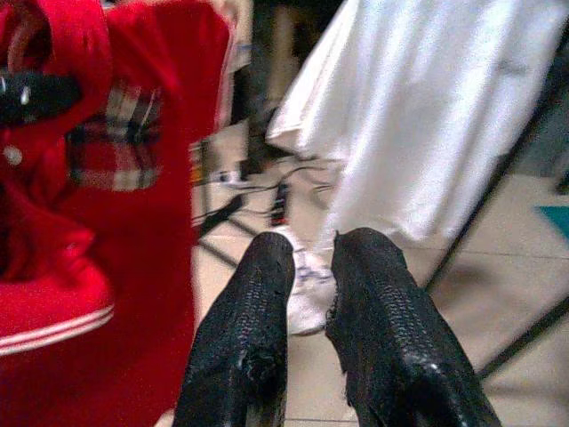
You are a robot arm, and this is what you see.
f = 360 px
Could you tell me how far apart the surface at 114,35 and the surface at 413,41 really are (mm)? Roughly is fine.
400

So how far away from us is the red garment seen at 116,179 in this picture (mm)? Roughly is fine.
297

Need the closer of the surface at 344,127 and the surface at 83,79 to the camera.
surface at 83,79

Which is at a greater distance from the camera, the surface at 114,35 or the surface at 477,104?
surface at 477,104

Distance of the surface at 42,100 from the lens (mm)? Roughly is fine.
228

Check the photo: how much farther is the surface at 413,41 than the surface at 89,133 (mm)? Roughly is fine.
226

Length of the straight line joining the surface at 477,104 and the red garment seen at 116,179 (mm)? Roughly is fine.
528

